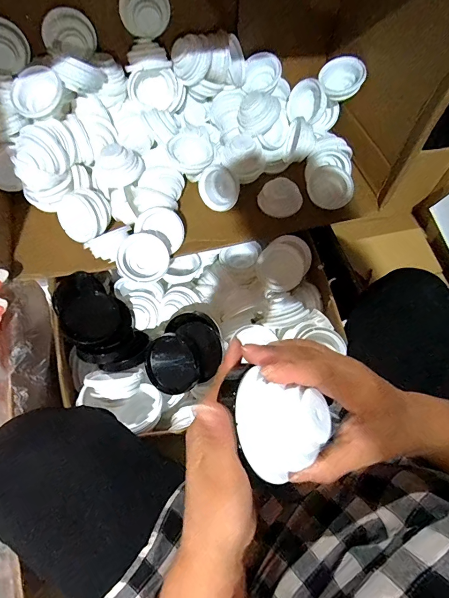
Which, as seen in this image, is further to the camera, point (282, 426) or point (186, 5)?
point (186, 5)

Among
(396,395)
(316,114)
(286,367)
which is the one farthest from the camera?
(316,114)

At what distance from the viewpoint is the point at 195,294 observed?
62.9cm

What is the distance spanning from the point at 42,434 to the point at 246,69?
74.8 cm

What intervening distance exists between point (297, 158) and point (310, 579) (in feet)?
2.110

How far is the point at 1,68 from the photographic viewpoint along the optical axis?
577mm

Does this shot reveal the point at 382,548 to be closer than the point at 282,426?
No

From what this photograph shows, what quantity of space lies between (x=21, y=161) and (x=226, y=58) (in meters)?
0.386

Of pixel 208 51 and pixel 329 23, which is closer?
pixel 208 51

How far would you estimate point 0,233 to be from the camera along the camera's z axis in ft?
2.023

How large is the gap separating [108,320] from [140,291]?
0.108 meters

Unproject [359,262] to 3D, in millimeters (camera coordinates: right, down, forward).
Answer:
(396, -108, 1075)

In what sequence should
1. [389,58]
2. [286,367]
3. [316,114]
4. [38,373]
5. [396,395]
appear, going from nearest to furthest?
[286,367] → [396,395] → [38,373] → [389,58] → [316,114]

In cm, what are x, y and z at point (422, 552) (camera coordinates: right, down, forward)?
(14.0, 18.0, 25.9)

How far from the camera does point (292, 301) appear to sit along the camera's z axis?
632 millimetres

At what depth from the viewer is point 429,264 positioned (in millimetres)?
1182

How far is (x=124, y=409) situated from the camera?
1.821 feet

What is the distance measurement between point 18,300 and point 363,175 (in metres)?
0.677

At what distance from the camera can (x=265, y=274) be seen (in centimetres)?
65.5

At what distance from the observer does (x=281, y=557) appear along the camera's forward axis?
1.156 ft

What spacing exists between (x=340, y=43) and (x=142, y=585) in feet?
2.925

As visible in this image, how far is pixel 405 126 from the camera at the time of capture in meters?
0.618

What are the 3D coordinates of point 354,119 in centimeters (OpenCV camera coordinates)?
(26.1, -36.1, 73.7)
